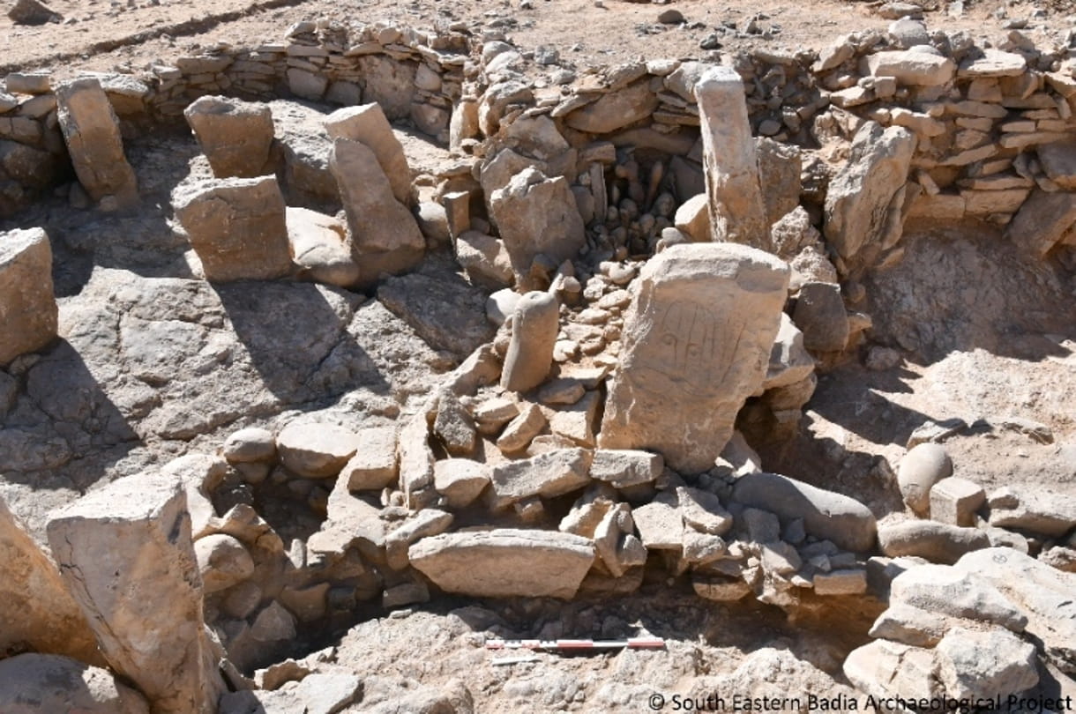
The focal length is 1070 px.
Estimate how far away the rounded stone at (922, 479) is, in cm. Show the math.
Edge pixels: (941, 444), (905, 504)
True span ≈ 36.5 cm
Apparent span = √((941 − 905)² + (504 − 444)²) = 70 px
Distance from the camera = focal length × true span ÷ apparent span = 1070 × 36.5 ÷ 70 = 557.9 cm
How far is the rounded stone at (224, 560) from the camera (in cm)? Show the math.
Edge pixels: (213, 534), (227, 589)
True span ≈ 26.1 cm
Apparent span = √((227 − 213)² + (589 − 534)²) = 57 px
Distance from the camera = focal length × true span ÷ apparent span = 1070 × 26.1 ÷ 57 = 489.9 cm
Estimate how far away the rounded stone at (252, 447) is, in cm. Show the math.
Edge pixels: (222, 447), (276, 443)
True span ≈ 29.6 cm
Apparent span = √((276 − 222)² + (447 − 443)²) = 54 px
Distance from the camera = focal length × true span ÷ apparent span = 1070 × 29.6 ÷ 54 = 586.5 cm
